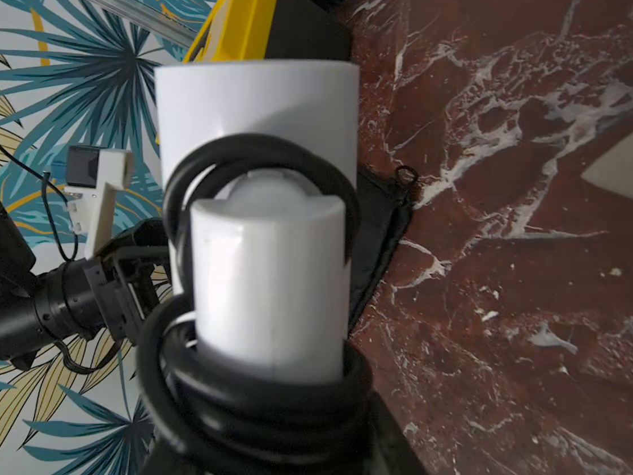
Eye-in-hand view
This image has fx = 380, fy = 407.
Tell me how far into the scene point x=573, y=450 sits, measured from the camera. [centimeters] Answer in a sentence.

Its depth is about 23.6 cm.

depth from camera for point x=522, y=152
[centimeters] Tell me briefly.

Somewhere near 29.3 cm.

Are the camera and point x=187, y=455 separated by more than 20 cm? (yes/no)

No

If you measured from the camera, would point x=553, y=242 or point x=425, y=433 be closer? Answer in a sentence.

Point x=553, y=242 is the nearer one.

depth of point x=66, y=278
[centimeters] Answer in a sentence.

Point x=66, y=278 sits about 30.2 cm away.

how far is point x=66, y=278 from point x=593, y=206 in real life
[centimeters] Tell me briefly.

Straight line: 38.1 cm.

Depth of point x=593, y=206 from the viewer (centimeters)? Answer in a sentence.

It's roughly 25.0 cm from the lens.

Give me the direct distance from point x=573, y=450 to point x=187, y=455. [centimeters] Tell me briefly.

Roughly 24.1 cm in a straight line.

